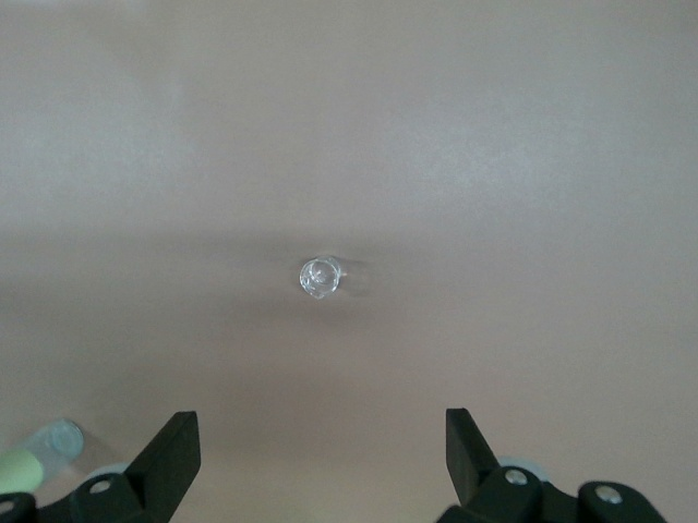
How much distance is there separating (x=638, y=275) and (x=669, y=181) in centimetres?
12.5

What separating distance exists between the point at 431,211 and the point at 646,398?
39.4cm

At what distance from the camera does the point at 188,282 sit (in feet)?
2.10

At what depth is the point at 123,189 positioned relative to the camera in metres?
0.63

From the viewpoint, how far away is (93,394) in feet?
2.27

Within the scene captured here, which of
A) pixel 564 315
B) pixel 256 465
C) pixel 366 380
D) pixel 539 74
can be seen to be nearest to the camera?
pixel 539 74

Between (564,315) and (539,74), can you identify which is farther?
(564,315)

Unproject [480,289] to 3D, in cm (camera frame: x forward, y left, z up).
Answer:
(58.6, -17.9, -3.6)

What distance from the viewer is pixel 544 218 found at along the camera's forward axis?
562 mm

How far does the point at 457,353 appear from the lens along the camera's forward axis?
60.4 cm

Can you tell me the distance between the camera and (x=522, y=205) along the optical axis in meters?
0.56

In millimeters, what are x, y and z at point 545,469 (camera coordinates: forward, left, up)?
(612, -284, -302)

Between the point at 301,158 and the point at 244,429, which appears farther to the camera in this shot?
the point at 244,429

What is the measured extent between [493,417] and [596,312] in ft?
0.68

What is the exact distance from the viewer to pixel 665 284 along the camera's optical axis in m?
0.55

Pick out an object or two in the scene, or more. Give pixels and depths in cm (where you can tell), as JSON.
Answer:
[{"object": "clear glass", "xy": [321, 278]}, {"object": "desk", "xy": [524, 143], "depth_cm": 55.1}, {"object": "green bottle", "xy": [34, 463], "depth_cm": 62.4}]

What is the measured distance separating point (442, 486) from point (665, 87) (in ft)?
2.05

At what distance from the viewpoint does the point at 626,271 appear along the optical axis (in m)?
0.56
